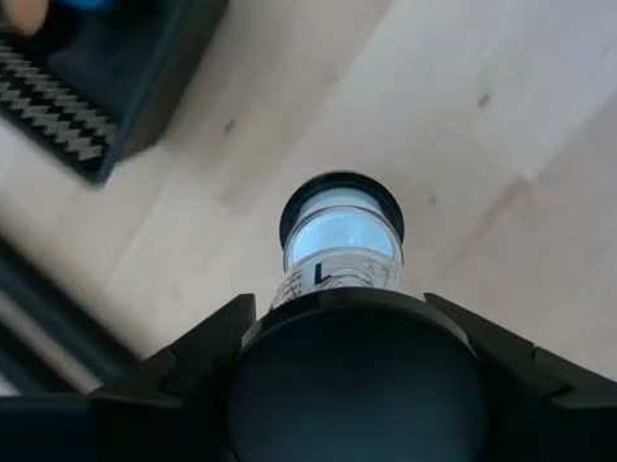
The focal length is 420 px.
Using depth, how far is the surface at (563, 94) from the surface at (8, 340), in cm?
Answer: around 33.5 cm
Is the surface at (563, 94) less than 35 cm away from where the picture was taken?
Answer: yep
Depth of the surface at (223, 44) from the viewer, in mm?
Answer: around 197 mm
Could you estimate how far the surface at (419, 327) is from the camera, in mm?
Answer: around 62 mm
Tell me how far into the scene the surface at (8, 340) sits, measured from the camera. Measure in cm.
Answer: around 26.1 cm
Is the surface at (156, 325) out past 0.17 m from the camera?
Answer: yep
